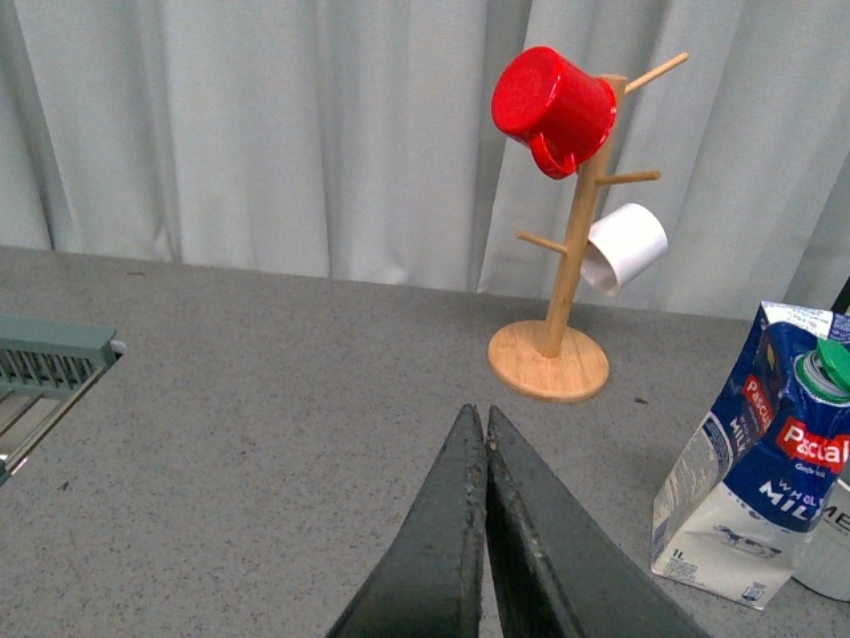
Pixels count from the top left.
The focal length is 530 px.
Q: Looking at this photo, what's the depth of the red cup (m)?
A: The depth is 0.374 m.
Q: Any idea how wide the red cup is (m)?
A: Close to 0.093 m.
